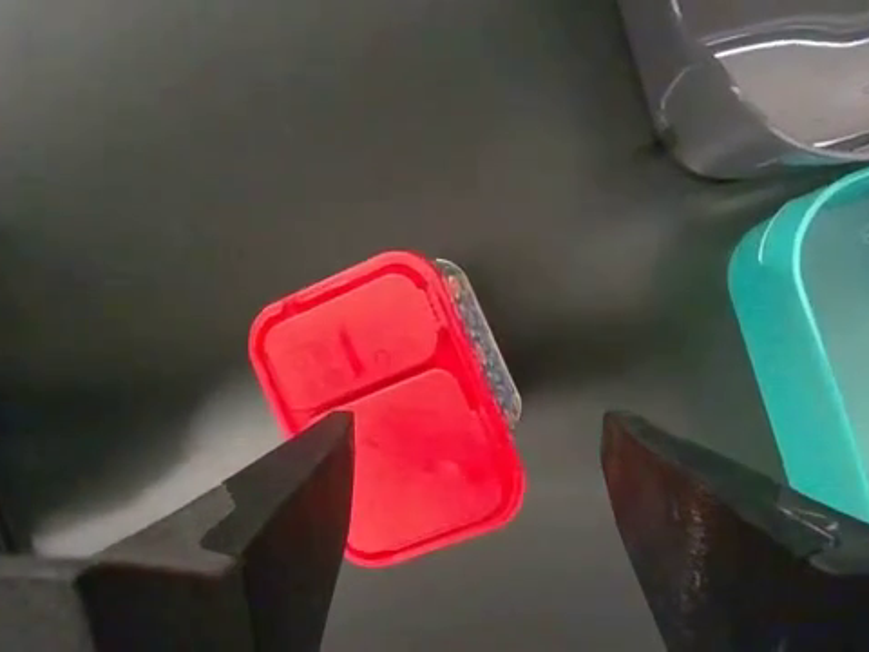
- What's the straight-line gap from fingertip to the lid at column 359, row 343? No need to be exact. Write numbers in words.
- four centimetres
